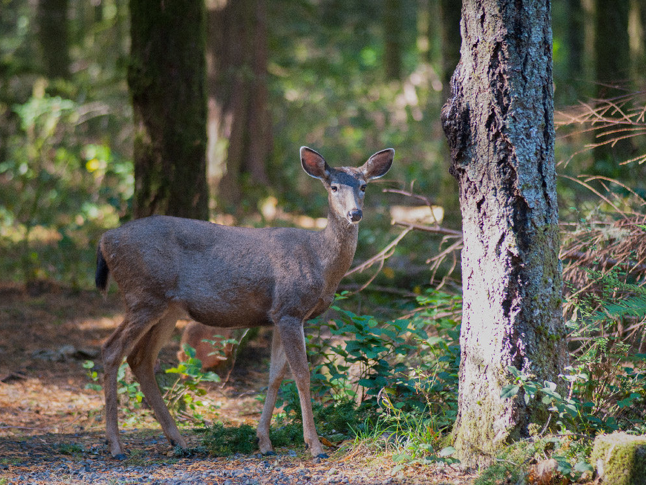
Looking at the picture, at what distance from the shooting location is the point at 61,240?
71.5 ft

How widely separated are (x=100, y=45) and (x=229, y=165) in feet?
31.7

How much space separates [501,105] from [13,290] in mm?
13185

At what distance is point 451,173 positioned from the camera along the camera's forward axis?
30.8 feet

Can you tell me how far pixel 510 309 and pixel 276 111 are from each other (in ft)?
101

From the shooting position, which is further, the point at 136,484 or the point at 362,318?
the point at 362,318

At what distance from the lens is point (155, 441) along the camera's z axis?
457 inches

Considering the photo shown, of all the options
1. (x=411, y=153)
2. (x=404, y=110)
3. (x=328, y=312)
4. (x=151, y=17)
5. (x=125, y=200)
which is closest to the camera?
(x=151, y=17)

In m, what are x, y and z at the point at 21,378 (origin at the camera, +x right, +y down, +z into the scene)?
(-3.23, 1.46, 14.53)

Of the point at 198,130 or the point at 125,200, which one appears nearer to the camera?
the point at 198,130

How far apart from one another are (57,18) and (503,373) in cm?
2499

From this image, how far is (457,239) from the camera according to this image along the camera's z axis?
1749cm

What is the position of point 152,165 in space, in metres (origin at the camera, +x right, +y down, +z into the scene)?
(-1.89, -0.85, 14.98)

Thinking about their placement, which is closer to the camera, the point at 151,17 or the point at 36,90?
the point at 151,17

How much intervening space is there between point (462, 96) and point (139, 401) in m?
5.21

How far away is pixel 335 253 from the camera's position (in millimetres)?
11179

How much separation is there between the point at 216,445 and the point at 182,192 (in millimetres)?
4945

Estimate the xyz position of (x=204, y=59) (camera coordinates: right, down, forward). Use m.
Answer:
(-1.35, -2.09, 15.43)

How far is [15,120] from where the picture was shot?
1302 inches

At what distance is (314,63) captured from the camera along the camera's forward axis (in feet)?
143

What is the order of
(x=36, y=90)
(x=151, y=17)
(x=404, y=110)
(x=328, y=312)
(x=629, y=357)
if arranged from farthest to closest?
(x=404, y=110), (x=36, y=90), (x=328, y=312), (x=151, y=17), (x=629, y=357)

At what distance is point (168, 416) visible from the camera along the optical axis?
1128cm

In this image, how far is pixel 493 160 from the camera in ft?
28.6
